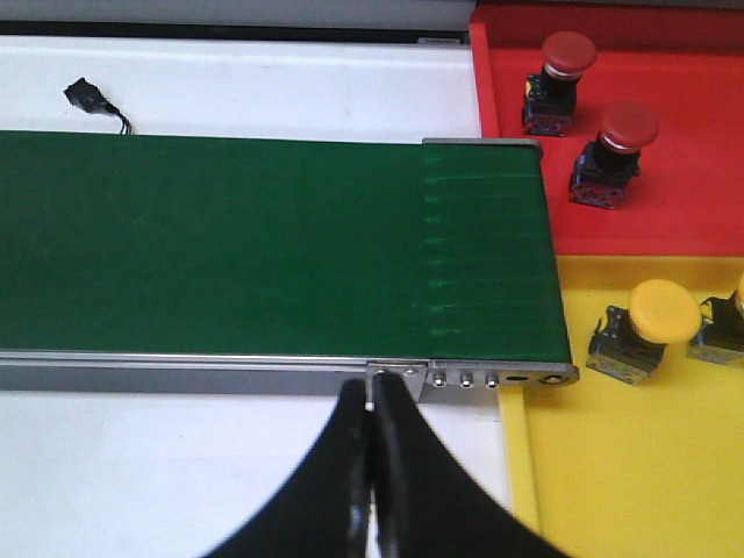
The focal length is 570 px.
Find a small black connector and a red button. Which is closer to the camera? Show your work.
Small black connector: pixel (84, 95), depth ≈ 46.3 cm
Red button: pixel (570, 51), depth ≈ 40.0 cm
Comparison: 40.0 < 46.3
Closer to the camera: red button
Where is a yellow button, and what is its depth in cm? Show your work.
Position in the image: (663, 308)
Edges: (630, 317), (696, 304)
Size in pixels = √((696 - 630)² + (317 - 304)²) = 67 px
Physical size ≈ 3.6 cm
Distance = focal length · physical size / size in pixels = 570 · 3.6 / 67 = 30.6 cm
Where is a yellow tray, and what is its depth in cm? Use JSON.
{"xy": [623, 470], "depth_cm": 33.6}
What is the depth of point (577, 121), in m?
0.47
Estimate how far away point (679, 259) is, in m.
0.38
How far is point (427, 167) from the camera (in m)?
0.36
